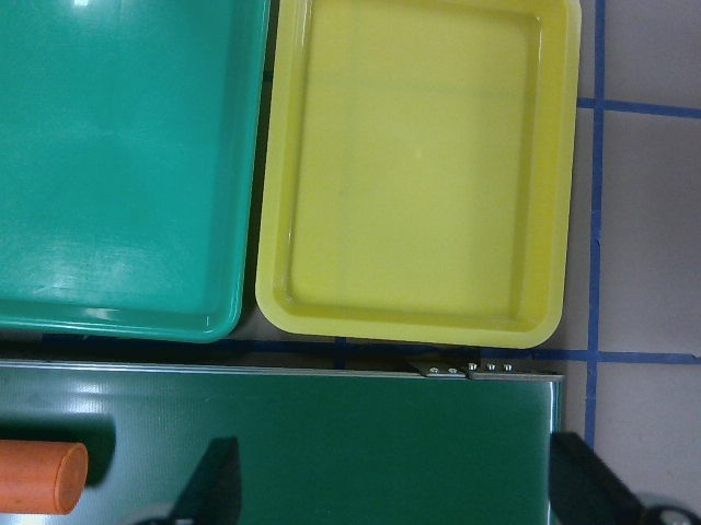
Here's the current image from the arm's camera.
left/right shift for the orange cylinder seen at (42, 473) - Left 21.8 centimetres
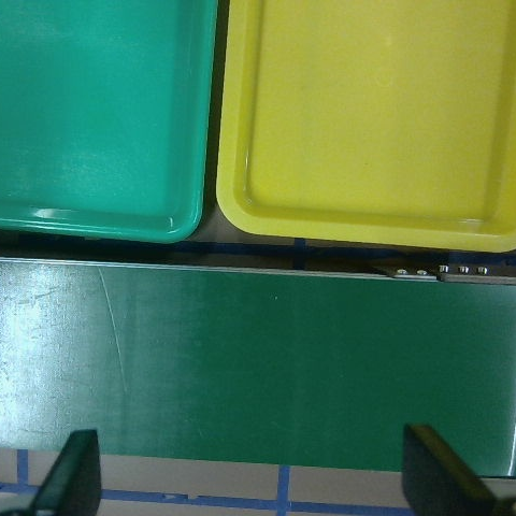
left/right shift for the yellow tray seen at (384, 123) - Right 13.2 centimetres
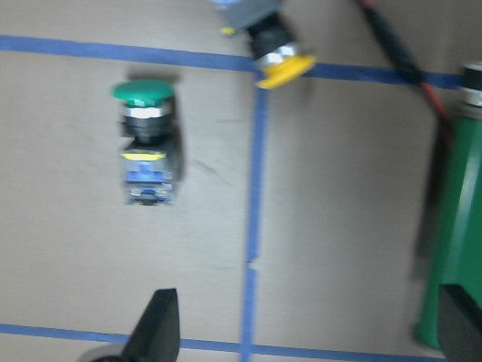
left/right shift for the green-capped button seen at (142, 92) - Left 9.3 centimetres
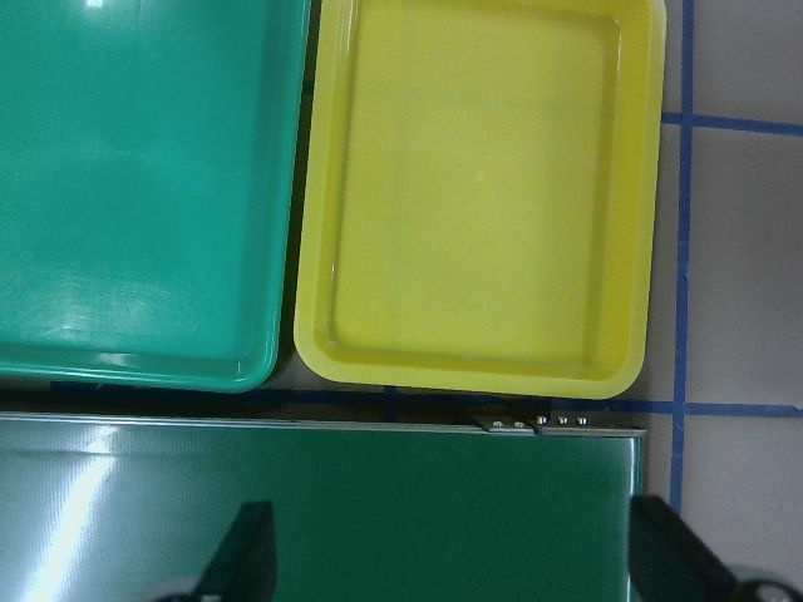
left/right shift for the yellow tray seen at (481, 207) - Right 4.8 centimetres
